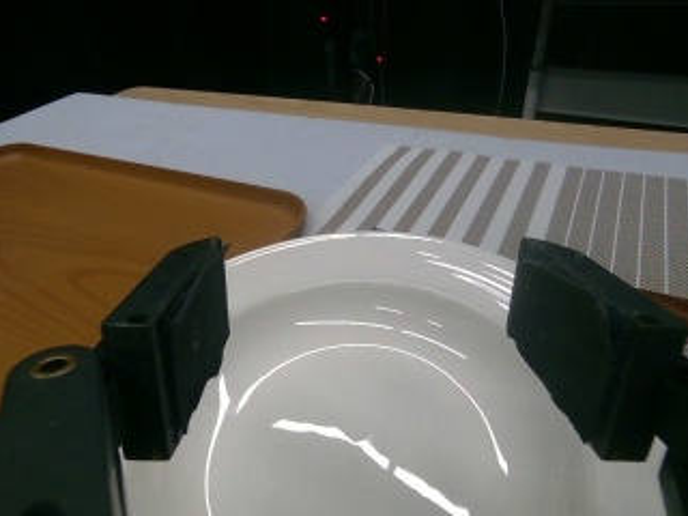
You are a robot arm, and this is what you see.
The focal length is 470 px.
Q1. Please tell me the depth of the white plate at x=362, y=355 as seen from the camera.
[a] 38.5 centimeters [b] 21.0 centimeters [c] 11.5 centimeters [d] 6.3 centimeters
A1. b

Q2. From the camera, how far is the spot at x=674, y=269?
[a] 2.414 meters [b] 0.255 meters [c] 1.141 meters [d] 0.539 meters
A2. b

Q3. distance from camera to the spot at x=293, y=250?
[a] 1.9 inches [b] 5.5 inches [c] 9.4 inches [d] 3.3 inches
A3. c

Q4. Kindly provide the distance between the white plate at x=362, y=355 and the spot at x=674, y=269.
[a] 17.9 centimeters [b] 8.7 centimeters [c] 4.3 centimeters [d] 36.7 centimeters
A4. a

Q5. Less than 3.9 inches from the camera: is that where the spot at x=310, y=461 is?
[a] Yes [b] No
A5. b

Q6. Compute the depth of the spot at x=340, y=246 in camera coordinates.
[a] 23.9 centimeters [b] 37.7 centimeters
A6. a

